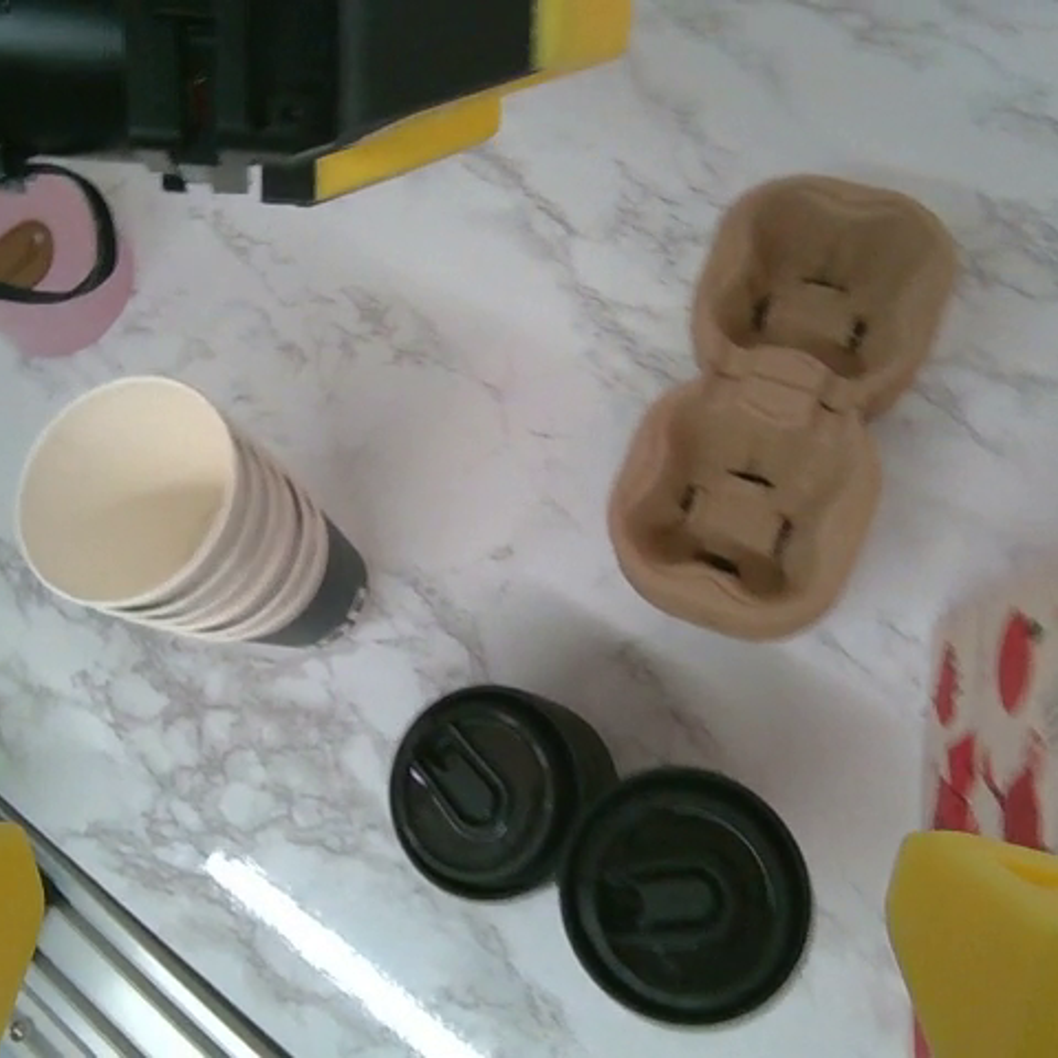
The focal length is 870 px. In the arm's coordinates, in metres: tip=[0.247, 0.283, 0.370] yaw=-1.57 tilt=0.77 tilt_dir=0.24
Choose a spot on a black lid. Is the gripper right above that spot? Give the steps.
Black lid: at (686, 887)
Spot straight below the gripper: (611, 835)
Error right in the image ≈ 0.025 m
Error up in the image ≈ -0.017 m
Image right, in the arm's axes = (cos(yaw), sin(yaw)) = (cos(-1.57), sin(-1.57)) = (0.001, -1.000)
Image up, in the arm's axes = (-sin(yaw), cos(yaw)) = (1.000, 0.001)
Move = error right × image right + error up × image up = 0.025 × (0.001, -1.000) + (-0.017) × (1.000, 0.001) = (-0.017, -0.025) m
Target = tip + move = (0.247, 0.283) + (-0.017, -0.025) = (0.230, 0.258) m
Distance to move = √((-0.017)² + (-0.025)²) = 0.030 m
Lined up (within 0.02 m)? 0.030 ≥ 0.02, so no
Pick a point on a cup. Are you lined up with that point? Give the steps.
Cup: at (157, 519)
Spot straight below the gripper: (611, 835)
Error right in the image ≈ -0.158 m
Error up in the image ≈ 0.111 m
Image right, in the arm's axes = (cos(yaw), sin(yaw)) = (cos(-1.57), sin(-1.57)) = (0.001, -1.000)
Image up, in the arm's axes = (-sin(yaw), cos(yaw)) = (1.000, 0.001)
Move = error right × image right + error up × image up = -0.158 × (0.001, -1.000) + 0.111 × (1.000, 0.001) = (0.111, 0.158) m
Target = tip + move = (0.247, 0.283) + (0.111, 0.158) = (0.358, 0.441) m
Distance to move = √(0.111² + 0.158²) = 0.193 m
Lined up (within 0.02 m)? 0.193 ≥ 0.02, so no
